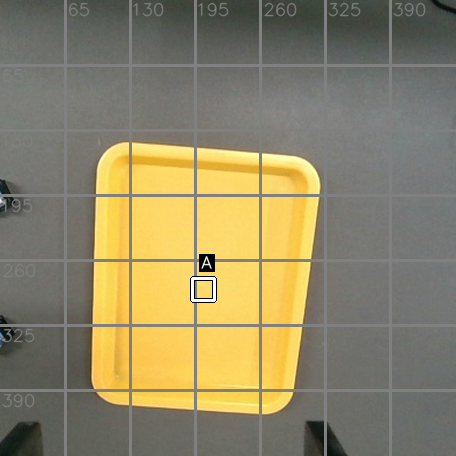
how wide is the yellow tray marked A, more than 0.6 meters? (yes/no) no
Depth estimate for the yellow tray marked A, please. 0.585 meters
